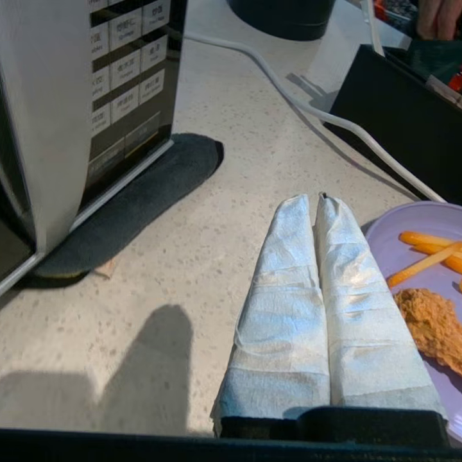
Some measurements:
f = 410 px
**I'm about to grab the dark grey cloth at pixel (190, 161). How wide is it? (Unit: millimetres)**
Maybe 28 millimetres.

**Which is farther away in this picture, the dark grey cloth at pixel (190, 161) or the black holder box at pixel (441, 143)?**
The black holder box is further.

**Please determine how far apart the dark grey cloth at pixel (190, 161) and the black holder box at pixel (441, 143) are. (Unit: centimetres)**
It's about 21.7 centimetres.

